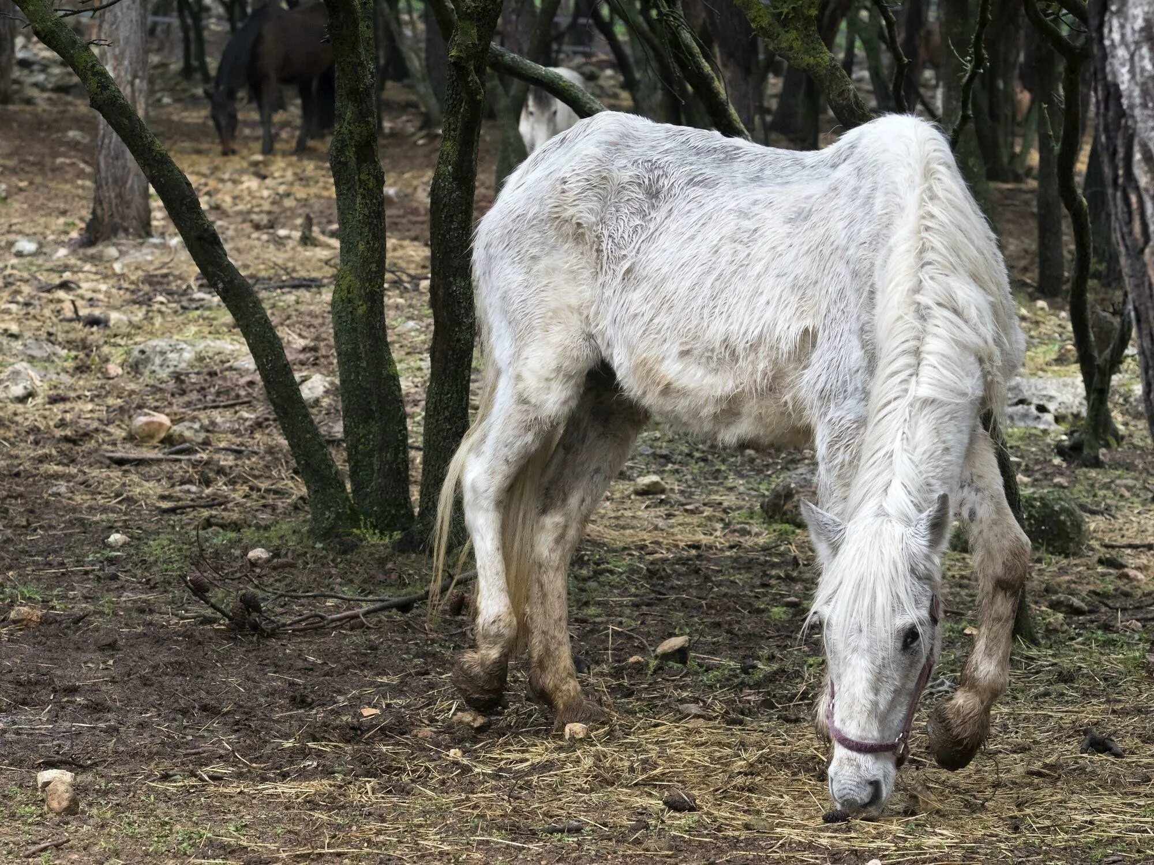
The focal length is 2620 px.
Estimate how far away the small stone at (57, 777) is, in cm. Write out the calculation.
Endpoints: (36, 780), (74, 774)
Actual size ~ 9.9 cm
Apparent size = sqrt((74 - 36)**2 + (780 - 774)**2) = 38 px
Depth = focal length * actual size / apparent size = 2620 * 9.9 / 38 = 682.6 cm
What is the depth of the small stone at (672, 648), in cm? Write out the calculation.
Endpoints: (654, 651), (688, 651)
Actual size ~ 12.3 cm
Apparent size = 688 - 654 = 34 px
Depth = focal length * actual size / apparent size = 2620 * 12.3 / 34 = 947.8 cm
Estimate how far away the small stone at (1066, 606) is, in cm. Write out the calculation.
Endpoints: (1048, 599), (1089, 610)
Actual size ~ 17.3 cm
Apparent size = sqrt((1089 - 1048)**2 + (610 - 599)**2) = 42 px
Depth = focal length * actual size / apparent size = 2620 * 17.3 / 42 = 1079.2 cm
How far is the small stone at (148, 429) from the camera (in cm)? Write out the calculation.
Endpoints: (129, 427), (171, 426)
Actual size ~ 23.1 cm
Apparent size = sqrt((171 - 129)**2 + (427 - 426)**2) = 42 px
Depth = focal length * actual size / apparent size = 2620 * 23.1 / 42 = 1441.0 cm
